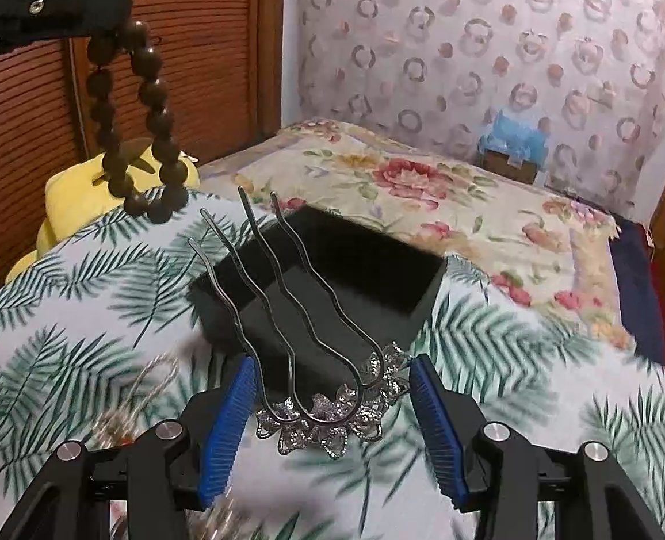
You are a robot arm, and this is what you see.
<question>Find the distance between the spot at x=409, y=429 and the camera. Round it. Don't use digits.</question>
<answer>Twenty centimetres.</answer>
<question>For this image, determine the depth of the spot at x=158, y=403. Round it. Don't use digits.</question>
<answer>Twenty centimetres.</answer>
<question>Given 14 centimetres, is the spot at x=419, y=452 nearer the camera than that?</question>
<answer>No.</answer>
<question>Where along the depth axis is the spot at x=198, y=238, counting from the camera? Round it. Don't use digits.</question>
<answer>Thirty-five centimetres.</answer>
